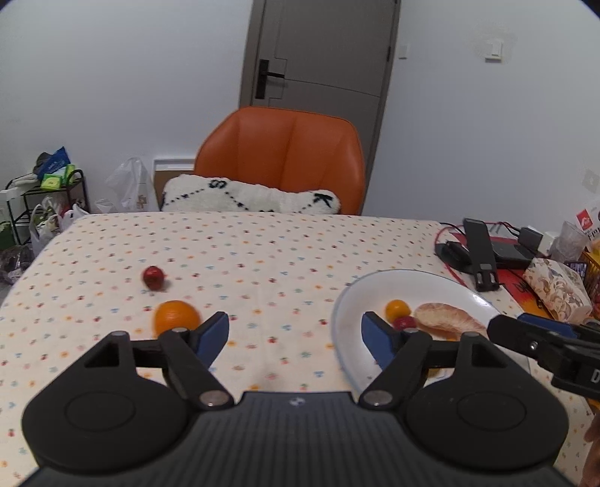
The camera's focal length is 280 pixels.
Prompt: What's the distance to point (x=238, y=79) from the camera position? I need it in cm. Digits only.
Response: 132.9

Prompt: Point (x=396, y=365) — depth? I need it in cm. Digits only.
Response: 7.6

Prompt: what depth is point (x=407, y=369) at
I need it in cm. Digits only.
Response: 7.2

Prompt: Give me the depth of point (x=370, y=212). I need it in cm. Digits only.
Response: 181.8

